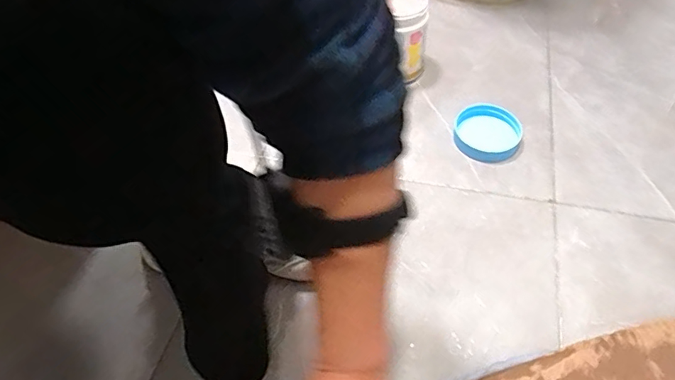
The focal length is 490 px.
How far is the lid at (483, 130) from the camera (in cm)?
69.1
